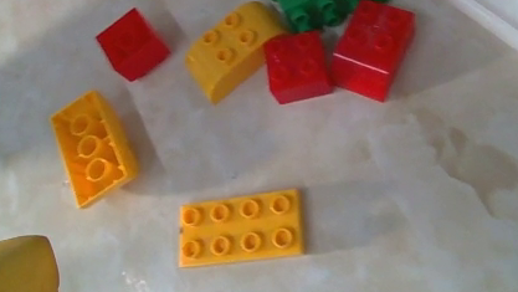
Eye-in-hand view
If the image were displayed upside down on a monitor, which of the yellow studded lego at (257, 226) or the yellow brick at (226, 55) would a viewer see further up the screen?
Answer: the yellow studded lego
If the items were numbered upward starting from the bottom of the picture, which of the yellow brick at (226, 55) or the yellow studded lego at (257, 226) gets the smaller number?
Answer: the yellow studded lego
